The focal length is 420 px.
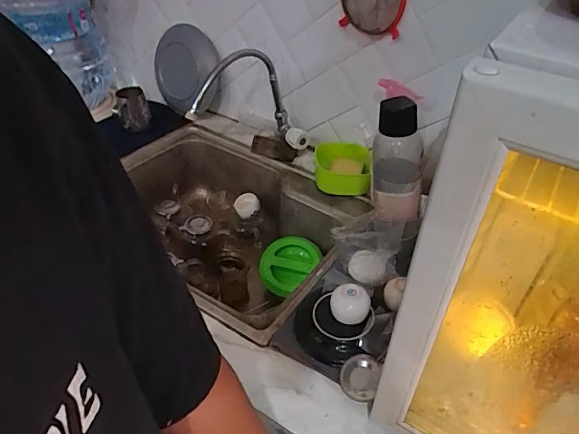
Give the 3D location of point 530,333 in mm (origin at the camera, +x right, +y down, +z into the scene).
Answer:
(205, 99, 344)

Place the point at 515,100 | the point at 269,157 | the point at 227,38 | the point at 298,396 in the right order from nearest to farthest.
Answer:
the point at 515,100 → the point at 298,396 → the point at 269,157 → the point at 227,38

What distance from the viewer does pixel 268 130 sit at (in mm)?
1112

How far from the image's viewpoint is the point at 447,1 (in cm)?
64.5

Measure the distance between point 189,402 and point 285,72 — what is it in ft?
2.73

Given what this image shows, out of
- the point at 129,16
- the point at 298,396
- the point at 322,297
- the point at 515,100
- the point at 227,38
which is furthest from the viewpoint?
the point at 129,16

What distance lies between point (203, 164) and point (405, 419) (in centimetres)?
86.9

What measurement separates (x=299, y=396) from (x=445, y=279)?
1.116ft

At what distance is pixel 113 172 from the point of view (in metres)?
0.29

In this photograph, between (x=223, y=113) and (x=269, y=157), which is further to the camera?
(x=223, y=113)

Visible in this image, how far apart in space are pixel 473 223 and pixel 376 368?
37.2 centimetres

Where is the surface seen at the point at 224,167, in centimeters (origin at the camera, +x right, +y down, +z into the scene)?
(-16.8, -13.0, 113.1)

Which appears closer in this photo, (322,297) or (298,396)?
(298,396)

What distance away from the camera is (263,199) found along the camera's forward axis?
1070 mm

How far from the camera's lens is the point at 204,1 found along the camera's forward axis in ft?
3.76

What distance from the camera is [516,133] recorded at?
24.0 centimetres

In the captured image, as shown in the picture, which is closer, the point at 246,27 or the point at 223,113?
the point at 246,27

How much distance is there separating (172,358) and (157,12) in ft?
3.88

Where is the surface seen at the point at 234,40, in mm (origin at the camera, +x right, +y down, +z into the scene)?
(-144, -462, 1128)

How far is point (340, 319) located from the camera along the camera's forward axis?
2.058ft

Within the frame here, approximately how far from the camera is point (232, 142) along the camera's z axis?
3.614 ft

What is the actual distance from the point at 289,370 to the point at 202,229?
0.49 metres

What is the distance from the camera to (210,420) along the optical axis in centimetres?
36.7
